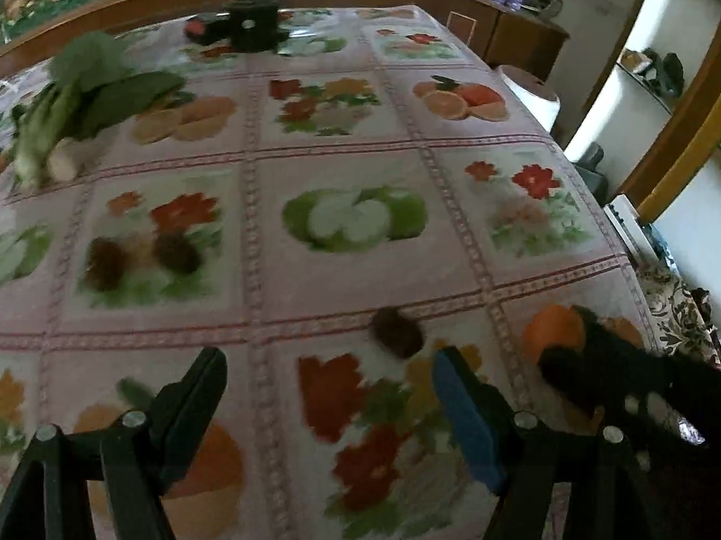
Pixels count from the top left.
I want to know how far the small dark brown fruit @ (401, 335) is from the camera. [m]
0.154
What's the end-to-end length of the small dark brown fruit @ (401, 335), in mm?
28
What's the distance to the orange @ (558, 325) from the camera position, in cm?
12.0
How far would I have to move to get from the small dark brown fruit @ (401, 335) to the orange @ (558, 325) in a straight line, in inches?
2.9
